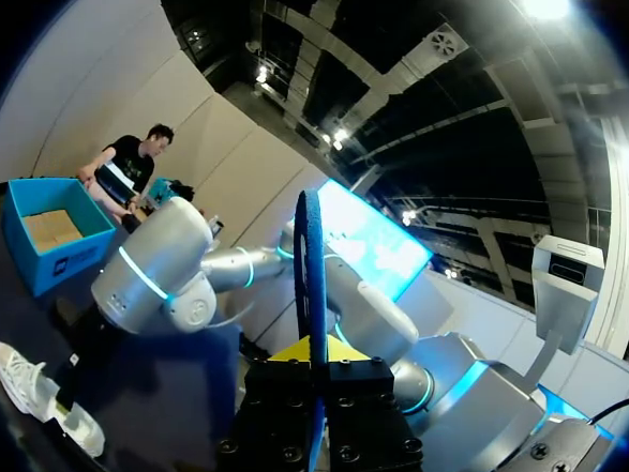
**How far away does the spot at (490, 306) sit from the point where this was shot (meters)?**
About 1.607 m.

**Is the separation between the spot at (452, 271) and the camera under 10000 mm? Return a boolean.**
true

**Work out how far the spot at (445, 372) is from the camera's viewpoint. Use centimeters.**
37.6 cm from the camera.

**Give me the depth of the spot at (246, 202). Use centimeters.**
Somewhere near 215.6 cm.

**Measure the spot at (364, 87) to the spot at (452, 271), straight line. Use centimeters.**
Straight line: 556.6 cm.

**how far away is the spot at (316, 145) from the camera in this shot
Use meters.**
6.124 m from the camera.

